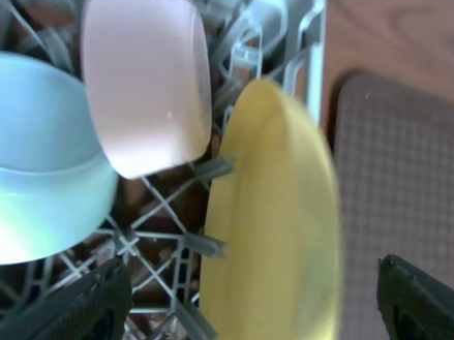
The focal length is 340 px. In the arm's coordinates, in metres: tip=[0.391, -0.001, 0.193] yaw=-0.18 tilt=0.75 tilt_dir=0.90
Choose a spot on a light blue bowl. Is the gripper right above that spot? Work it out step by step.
Light blue bowl: pixel (17, 176)
Where the gripper would land: (153, 238)
Error right in the image ≈ -0.075 m
Error up in the image ≈ 0.034 m
Image right, in the arm's axes = (cos(yaw), sin(yaw)) = (cos(-0.18), sin(-0.18)) = (0.984, -0.179)
Image up, in the arm's axes = (-sin(yaw), cos(yaw)) = (0.179, 0.984)
Move = error right × image right + error up × image up = -0.075 × (0.984, -0.179) + 0.034 × (0.179, 0.984) = (-0.068, 0.047) m
New position = tip + move = (0.391, -0.001) + (-0.068, 0.047) = (0.323, 0.046) m
Length of the move = √((-0.068)² + 0.047²) = 0.083 m
Lined up (within 0.02 m)? 0.083 ≥ 0.02, so no
